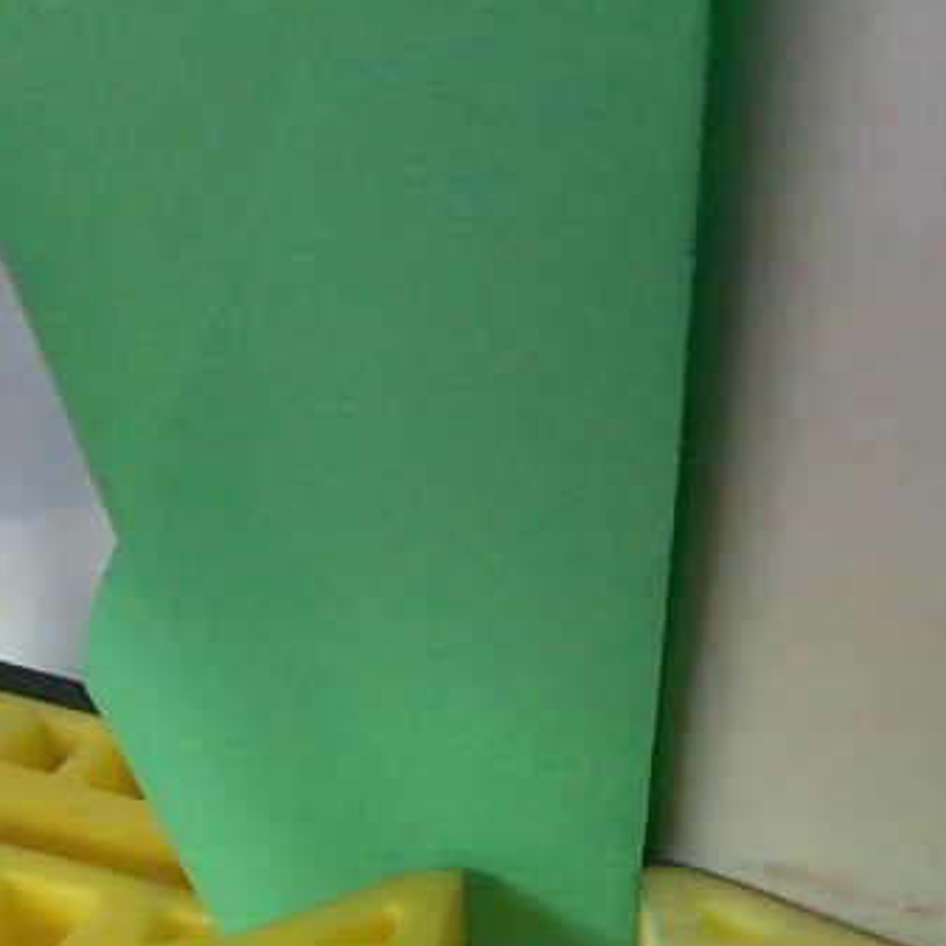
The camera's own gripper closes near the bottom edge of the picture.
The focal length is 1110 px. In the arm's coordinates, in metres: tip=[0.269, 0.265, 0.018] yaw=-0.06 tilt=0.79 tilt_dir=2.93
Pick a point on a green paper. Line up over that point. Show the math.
Green paper: pixel (329, 138)
Spot straight below the gripper: (549, 925)
Gap right in the picture ≈ -0.018 m
Gap up in the picture ≈ 0.063 m
Picture right, in the arm's axes = (cos(yaw), sin(yaw)) = (cos(-0.06), sin(-0.06)) = (0.998, -0.060)
Picture up, in the arm's axes = (-sin(yaw), cos(yaw)) = (0.060, 0.998)
Move = gap right * picture right + gap up * picture up = -0.018 * (0.998, -0.060) + 0.063 * (0.060, 0.998) = (-0.014, 0.064) m
New position = tip + move = (0.269, 0.265) + (-0.014, 0.064) = (0.255, 0.329) m
Distance to move = sqrt((-0.014)^2 + 0.064^2) = 0.066 m
Lined up before moving (within 0.02 m)? 0.066 >= 0.02, so no
